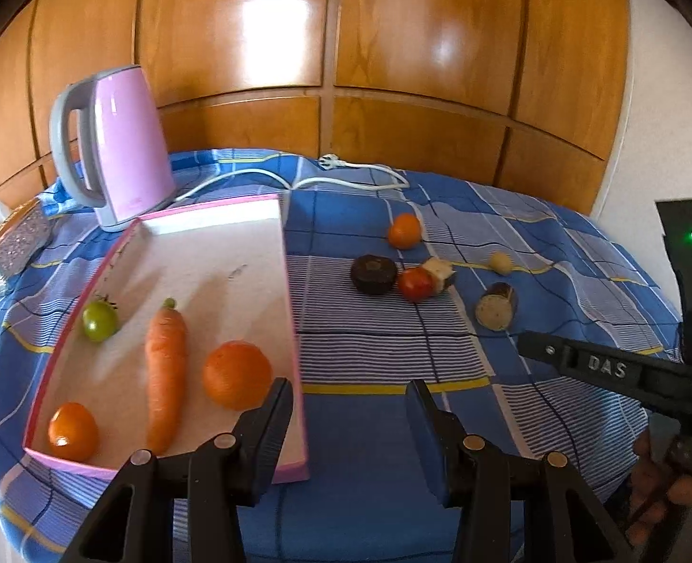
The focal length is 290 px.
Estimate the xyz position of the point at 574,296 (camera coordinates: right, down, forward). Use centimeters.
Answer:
(25.4, 1.1, 25.2)

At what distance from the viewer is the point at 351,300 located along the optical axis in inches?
9.39

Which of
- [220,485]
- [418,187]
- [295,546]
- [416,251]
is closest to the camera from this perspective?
[220,485]

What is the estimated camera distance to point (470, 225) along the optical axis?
0.383 meters

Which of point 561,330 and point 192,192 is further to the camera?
point 192,192

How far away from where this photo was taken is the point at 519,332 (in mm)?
219

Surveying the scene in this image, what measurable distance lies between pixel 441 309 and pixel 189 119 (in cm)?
55.6

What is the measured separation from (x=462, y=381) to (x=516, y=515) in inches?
3.87

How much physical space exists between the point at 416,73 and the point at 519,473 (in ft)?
1.923

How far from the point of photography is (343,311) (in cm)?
22.6

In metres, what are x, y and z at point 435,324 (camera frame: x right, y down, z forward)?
(0.071, 0.033, 0.221)

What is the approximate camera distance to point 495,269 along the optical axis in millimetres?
292

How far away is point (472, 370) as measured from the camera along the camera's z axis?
18.5 centimetres

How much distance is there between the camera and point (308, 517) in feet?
0.334

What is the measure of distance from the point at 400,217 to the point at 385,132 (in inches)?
11.79

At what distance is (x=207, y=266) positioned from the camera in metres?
0.258

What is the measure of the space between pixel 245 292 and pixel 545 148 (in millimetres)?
700

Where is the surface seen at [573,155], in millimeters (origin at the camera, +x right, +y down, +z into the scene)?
(566, -335, 517)

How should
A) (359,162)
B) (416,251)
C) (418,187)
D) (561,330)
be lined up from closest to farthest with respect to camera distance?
(561,330) < (416,251) < (418,187) < (359,162)

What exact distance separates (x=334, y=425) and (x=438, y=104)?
0.567m

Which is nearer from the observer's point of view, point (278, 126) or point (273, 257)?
point (273, 257)

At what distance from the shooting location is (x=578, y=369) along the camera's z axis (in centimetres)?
9.8

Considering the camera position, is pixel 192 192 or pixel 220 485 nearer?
pixel 220 485
